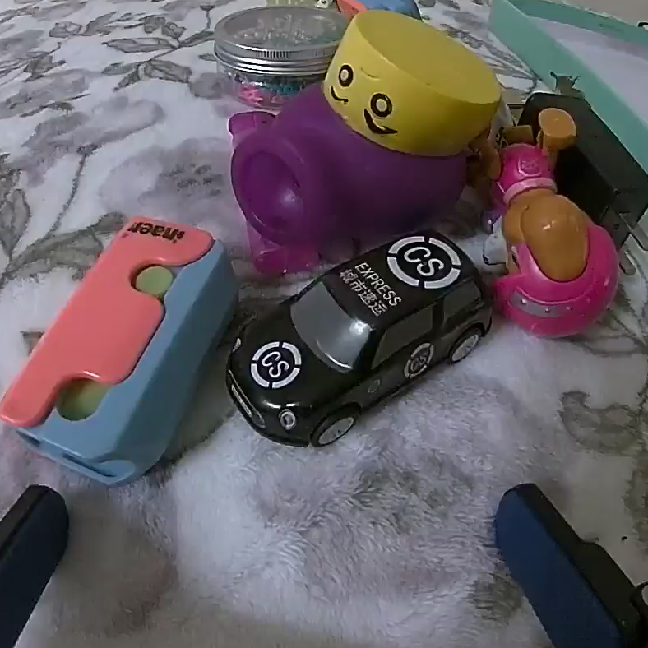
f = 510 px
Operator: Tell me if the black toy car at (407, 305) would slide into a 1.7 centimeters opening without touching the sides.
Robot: no
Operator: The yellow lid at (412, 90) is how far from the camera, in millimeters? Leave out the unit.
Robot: 102
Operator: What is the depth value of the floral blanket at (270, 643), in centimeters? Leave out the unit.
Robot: 9.0
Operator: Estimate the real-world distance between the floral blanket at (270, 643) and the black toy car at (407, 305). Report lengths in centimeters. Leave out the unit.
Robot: 7.7
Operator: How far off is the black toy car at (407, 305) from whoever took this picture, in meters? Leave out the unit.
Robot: 0.107
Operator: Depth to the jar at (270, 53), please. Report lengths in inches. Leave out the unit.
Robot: 7.1
